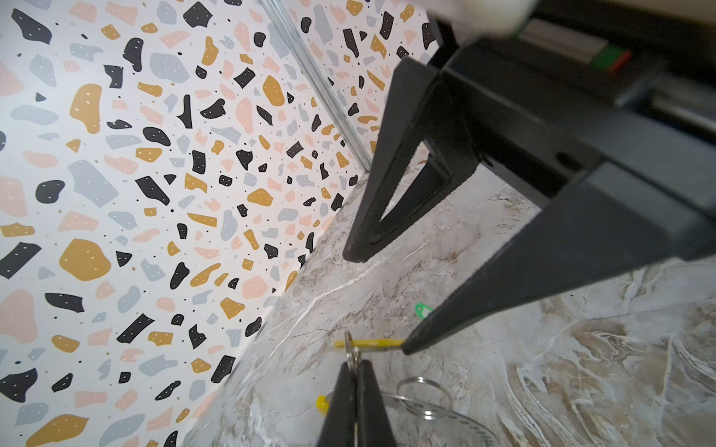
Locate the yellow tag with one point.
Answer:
(370, 342)

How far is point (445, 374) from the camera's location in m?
0.317

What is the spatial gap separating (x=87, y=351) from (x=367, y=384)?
58.3 centimetres

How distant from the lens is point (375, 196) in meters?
0.101

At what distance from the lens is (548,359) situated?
0.890ft

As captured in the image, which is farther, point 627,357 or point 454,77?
point 627,357

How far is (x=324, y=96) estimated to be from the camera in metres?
0.719

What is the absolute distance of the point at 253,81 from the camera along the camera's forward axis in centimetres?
59.9

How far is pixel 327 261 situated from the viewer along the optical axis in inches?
24.23

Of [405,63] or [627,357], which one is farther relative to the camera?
[627,357]

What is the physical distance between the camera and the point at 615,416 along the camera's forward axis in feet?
0.726

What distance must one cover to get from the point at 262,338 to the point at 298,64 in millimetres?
663

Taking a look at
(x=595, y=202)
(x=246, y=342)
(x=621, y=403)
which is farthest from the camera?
(x=246, y=342)

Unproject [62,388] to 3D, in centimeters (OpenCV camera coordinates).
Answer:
(-46.8, 23.0, 40.0)

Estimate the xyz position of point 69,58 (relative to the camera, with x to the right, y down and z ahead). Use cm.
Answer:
(-45.8, -26.9, 40.4)

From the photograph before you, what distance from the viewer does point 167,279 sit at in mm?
495

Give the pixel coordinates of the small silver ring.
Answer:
[349, 347]

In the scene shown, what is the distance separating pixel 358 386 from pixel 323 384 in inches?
14.81

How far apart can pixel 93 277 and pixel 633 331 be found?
0.744m
